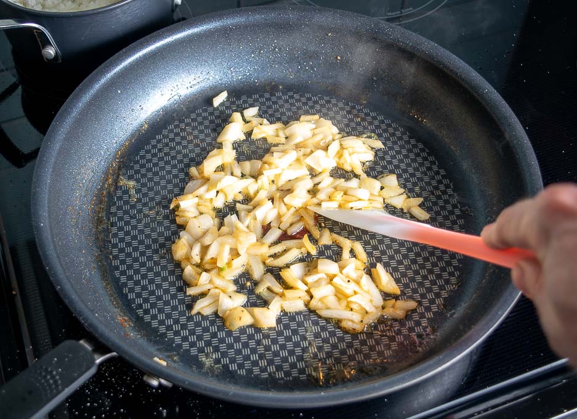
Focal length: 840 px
(1) What depth would a depth sensor at the camera report for the spatula handle at x=471, y=246?
A) 25.6 centimetres B) 42.2 centimetres
Solution: B)
(2) Is the point at x=571, y=47 or is the orange spatula the farther one from the camera?
A) the orange spatula B) the point at x=571, y=47
Solution: B)
(3) What distance separates the point at x=372, y=121 from the camera?
A) 364.3 centimetres B) 110.6 centimetres C) 200.7 centimetres D) 60.9 centimetres
Solution: D)
(4) how far away is the spatula handle at x=471, y=246 from the orange spatula at x=425, y=234
A) 4.4 centimetres B) 7.5 centimetres C) 2.5 centimetres
Solution: A)
(5) what is distance of the point at x=109, y=124 to the camera
A) 111.9 centimetres B) 58.6 centimetres
Solution: B)
(6) How far do you reckon the point at x=371, y=263 is from the point at x=109, y=124?
A) 20.7 centimetres B) 10.7 centimetres
Solution: A)
